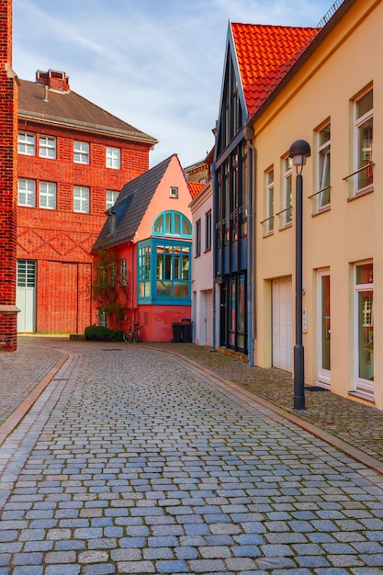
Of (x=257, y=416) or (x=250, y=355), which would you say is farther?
(x=250, y=355)

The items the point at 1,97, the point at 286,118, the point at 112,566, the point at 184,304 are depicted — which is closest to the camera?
the point at 112,566

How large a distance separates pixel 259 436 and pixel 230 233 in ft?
41.0

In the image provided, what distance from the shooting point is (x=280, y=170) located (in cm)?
1430

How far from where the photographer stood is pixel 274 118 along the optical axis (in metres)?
14.5

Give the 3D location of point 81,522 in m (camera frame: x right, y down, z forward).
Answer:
(-0.72, 1.53, 4.08)

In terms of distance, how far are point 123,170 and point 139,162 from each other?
136 centimetres

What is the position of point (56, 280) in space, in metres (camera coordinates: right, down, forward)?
(-7.84, -0.40, 36.44)

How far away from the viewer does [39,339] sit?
29.4 meters

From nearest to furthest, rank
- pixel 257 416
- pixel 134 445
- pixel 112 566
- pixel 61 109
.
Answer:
1. pixel 112 566
2. pixel 134 445
3. pixel 257 416
4. pixel 61 109

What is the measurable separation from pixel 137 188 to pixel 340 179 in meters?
25.0

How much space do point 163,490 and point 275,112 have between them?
11.1 meters

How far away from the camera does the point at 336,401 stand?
31.5 ft

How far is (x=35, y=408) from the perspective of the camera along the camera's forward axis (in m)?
8.70

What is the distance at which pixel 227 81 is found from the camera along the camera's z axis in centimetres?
2006

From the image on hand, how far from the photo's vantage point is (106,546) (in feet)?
12.1

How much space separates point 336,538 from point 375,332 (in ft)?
18.4

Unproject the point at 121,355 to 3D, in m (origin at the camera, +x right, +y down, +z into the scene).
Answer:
(-2.10, 2.05, 18.83)

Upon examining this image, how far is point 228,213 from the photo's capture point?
1923 centimetres

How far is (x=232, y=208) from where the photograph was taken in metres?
18.9

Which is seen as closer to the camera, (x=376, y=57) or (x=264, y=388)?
(x=376, y=57)

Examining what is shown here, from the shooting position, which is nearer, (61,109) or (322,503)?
(322,503)

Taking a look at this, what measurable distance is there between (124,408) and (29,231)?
2852 centimetres
